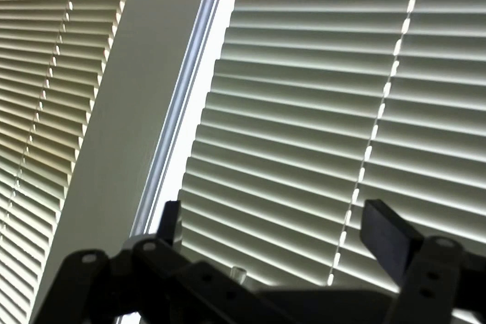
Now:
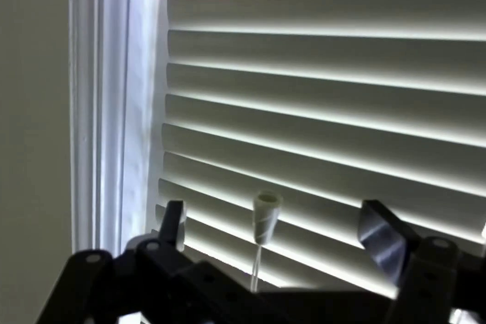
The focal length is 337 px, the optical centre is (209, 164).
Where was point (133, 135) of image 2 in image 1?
hidden
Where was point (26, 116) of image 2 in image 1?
[105, 202]
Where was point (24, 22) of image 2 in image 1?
[121, 153]
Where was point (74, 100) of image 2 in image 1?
[141, 200]
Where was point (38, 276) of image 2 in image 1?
hidden
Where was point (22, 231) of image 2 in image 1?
hidden
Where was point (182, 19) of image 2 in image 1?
[208, 173]
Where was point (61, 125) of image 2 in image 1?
[129, 212]
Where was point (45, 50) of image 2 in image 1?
[131, 171]
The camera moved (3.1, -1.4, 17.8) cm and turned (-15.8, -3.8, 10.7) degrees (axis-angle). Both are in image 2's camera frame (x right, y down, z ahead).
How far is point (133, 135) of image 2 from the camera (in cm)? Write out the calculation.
Same point in image 1: hidden, so can't triangulate
Depth ≈ 22.1 cm
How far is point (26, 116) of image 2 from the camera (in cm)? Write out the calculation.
Same point in image 1: (105, 202)
Lens distortion: small
Corrected for the turn = (105, 202) rotated by (15.8, 3.8, -10.7) degrees = (129, 125)
Disparity in x = 129 − 26 = 103 px
Pixels from centre = 129 − 209 = -80 px
Depth = (focal length × move right − pixels from centre × move ahead) / disparity = (337 × 3.1 − (-80) × 17.8) / 103 = (1044.7 − (-1424)) / 103 = 2468.7 / 103 = 24.0 cm
